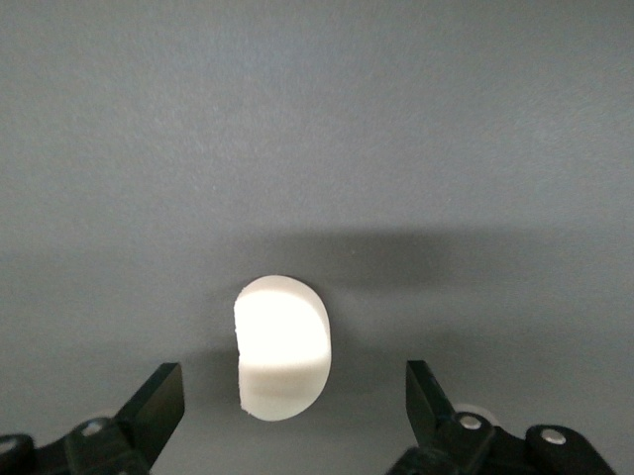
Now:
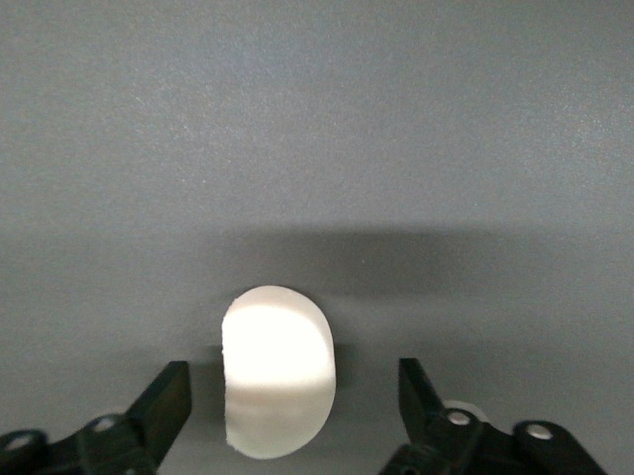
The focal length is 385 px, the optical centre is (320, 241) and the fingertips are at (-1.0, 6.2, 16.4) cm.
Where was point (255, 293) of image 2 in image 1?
[261, 281]
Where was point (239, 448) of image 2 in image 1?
[251, 412]
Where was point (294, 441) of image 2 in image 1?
[298, 407]
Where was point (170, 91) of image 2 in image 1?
[183, 112]
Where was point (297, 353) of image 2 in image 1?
[298, 331]
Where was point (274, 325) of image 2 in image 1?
[278, 307]
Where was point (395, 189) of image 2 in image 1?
[379, 189]
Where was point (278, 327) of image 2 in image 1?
[282, 309]
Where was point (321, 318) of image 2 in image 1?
[319, 302]
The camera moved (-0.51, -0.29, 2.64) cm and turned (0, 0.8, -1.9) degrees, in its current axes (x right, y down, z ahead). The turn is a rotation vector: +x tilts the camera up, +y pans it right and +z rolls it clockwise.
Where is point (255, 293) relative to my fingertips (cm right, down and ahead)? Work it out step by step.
Same point in image 1: (261, 281)
Lens distortion: small
With the camera's turn undone = (261, 281) rotated by (0, -0.8, 1.9) degrees = (254, 279)
Parallax in y = 279 - 293 = -14 px
Pixels from centre = 279 - 241 = 38 px
Depth = (focal length * move down - pixels from centre * move ahead) / parallax = (385 * (-0.29) - 38 * 2.64) / (-14) = (-111.65 - 100.32) / (-14) = -211.97 / (-14) = 15.1 cm
Right of the camera = (x - centre x) * depth / focal length = (255 - 320) * 15.1 / 385 = -2.5 cm
Down from the camera = (y - centre y) * depth / focal length = (293 - 241) * 15.1 / 385 = 2.0 cm
Offset = (right, down, depth) - fingertips = (-2.5, 2.0, 15.1) - (-1.0, 6.2, 16.4) = (-1.5, -4.2, -1.3) cm
Would the fingertips close on that exact spot? no
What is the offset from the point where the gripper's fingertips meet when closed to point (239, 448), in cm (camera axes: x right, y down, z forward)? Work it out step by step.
Same point in image 1: (251, 412)
Lens distortion: small
With the camera's turn undone = (251, 412) rotated by (0, -0.8, 1.9) degrees = (240, 410)
Parallax in y = 410 - 448 = -38 px
Pixels from centre = 410 - 241 = 169 px
Depth = (focal length * move down - pixels from centre * move ahead) / parallax = (385 * (-0.29) - 169 * 2.64) / (-38) = (-111.65 - 446.16) / (-38) = -557.81 / (-38) = 14.7 cm
Right of the camera = (x - centre x) * depth / focal length = (239 - 320) * 14.7 / 385 = -3.1 cm
Down from the camera = (y - centre y) * depth / focal length = (448 - 241) * 14.7 / 385 = 7.9 cm
Offset = (right, down, depth) - fingertips = (-3.1, 7.9, 14.7) - (-1.0, 6.2, 16.4) = (-2.1, 1.7, -1.7) cm
Would the fingertips close on that exact spot? maybe
